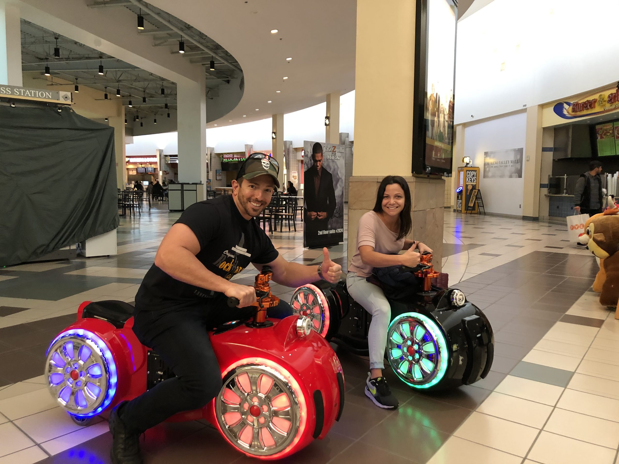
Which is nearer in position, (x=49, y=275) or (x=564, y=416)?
(x=564, y=416)

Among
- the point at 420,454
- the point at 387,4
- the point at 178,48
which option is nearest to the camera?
the point at 420,454

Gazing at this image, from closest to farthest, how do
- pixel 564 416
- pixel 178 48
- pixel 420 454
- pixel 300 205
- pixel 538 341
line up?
pixel 420 454 → pixel 564 416 → pixel 538 341 → pixel 178 48 → pixel 300 205

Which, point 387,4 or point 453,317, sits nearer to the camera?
point 453,317

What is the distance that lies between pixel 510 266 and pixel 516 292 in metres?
1.90

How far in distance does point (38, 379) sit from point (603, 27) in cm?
1707

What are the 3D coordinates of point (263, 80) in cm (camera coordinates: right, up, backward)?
(-166, 549, -1614)

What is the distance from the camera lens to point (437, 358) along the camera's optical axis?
249cm

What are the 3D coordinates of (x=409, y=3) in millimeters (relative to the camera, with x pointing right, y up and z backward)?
(965, 2205, -4309)

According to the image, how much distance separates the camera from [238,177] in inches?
79.1

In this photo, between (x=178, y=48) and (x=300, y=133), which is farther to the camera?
(x=300, y=133)

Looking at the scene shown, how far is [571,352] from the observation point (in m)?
3.47

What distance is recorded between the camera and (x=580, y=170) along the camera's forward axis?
1706 centimetres

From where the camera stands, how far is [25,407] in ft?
8.04

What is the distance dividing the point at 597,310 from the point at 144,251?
7031mm

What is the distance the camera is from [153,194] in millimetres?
28578

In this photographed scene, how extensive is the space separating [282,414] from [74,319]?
3.02 metres

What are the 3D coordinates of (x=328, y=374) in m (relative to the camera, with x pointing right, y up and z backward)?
(0.08, -0.60, -1.88)

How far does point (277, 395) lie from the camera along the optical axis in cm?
181

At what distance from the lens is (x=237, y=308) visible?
219cm

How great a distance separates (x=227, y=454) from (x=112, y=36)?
13029 mm

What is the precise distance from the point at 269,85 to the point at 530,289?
13808 millimetres

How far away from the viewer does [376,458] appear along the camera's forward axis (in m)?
2.00
